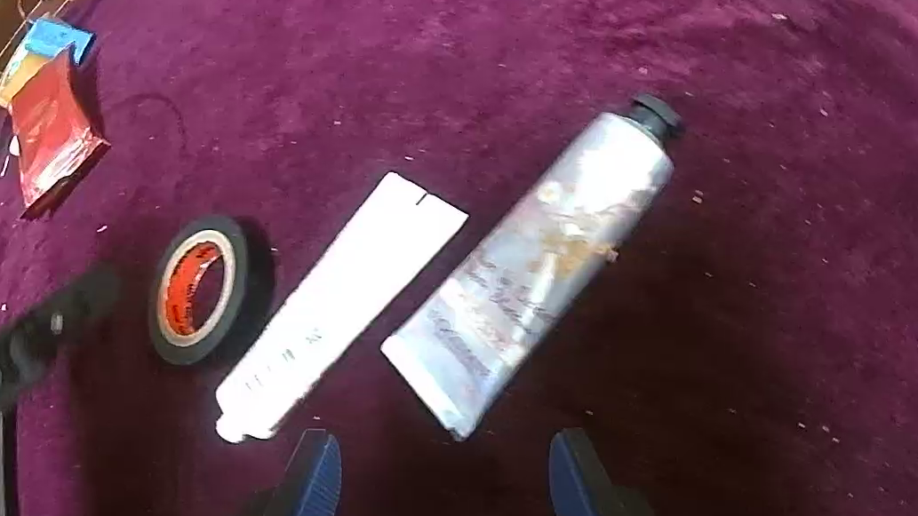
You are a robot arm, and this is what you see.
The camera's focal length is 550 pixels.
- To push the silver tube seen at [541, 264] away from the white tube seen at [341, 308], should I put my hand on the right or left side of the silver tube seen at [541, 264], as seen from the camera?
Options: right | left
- left
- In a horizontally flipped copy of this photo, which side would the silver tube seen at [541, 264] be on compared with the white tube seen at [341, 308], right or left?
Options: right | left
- left
